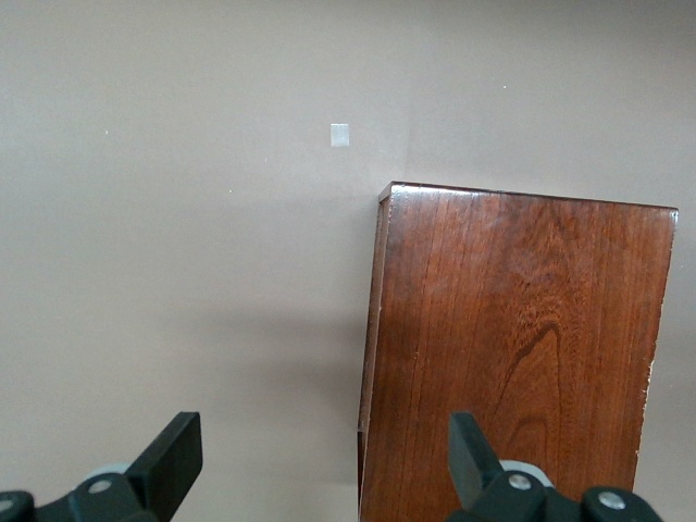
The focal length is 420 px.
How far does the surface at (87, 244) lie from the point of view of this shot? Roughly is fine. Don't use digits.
Fifty-eight centimetres.
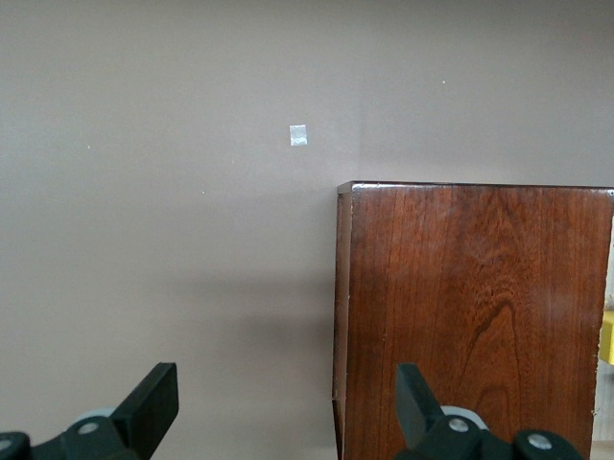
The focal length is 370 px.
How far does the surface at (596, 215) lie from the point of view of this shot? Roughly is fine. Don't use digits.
Thirty-six centimetres.
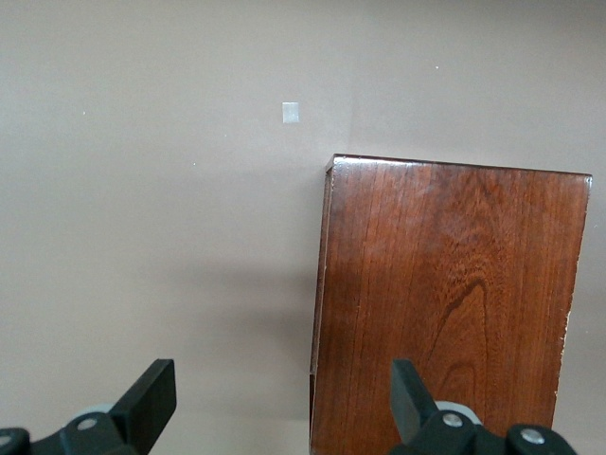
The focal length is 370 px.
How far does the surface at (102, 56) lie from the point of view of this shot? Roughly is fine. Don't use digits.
Fifty-four centimetres.
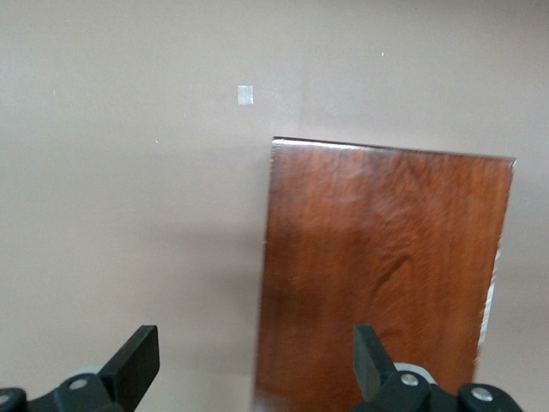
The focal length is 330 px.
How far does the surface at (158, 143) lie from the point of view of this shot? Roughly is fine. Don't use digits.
Fifty-five centimetres.
